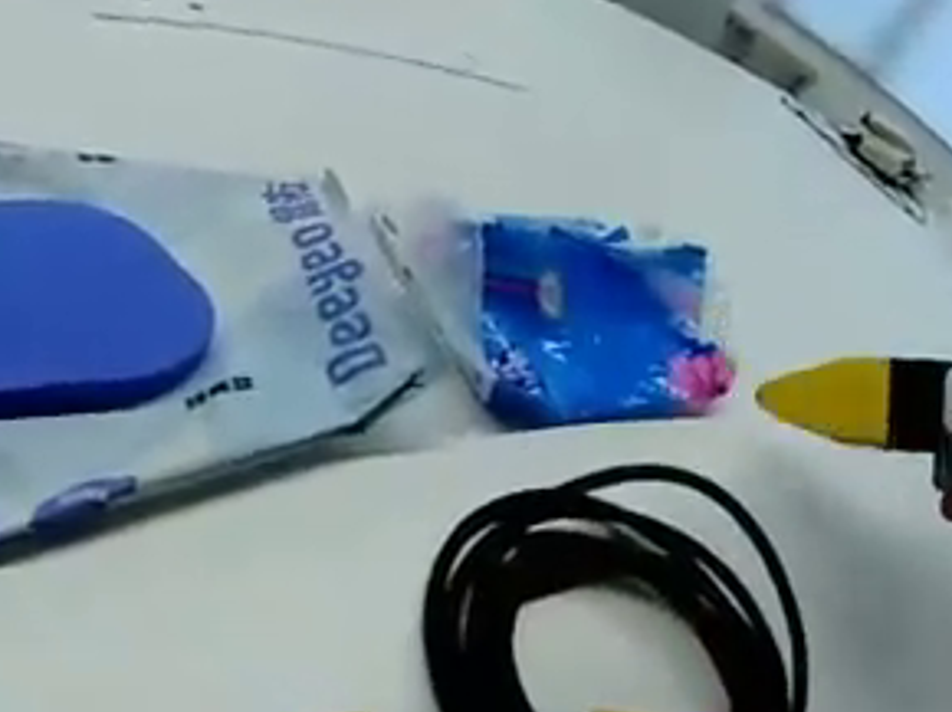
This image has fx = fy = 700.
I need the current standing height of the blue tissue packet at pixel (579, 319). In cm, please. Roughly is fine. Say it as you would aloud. Three centimetres
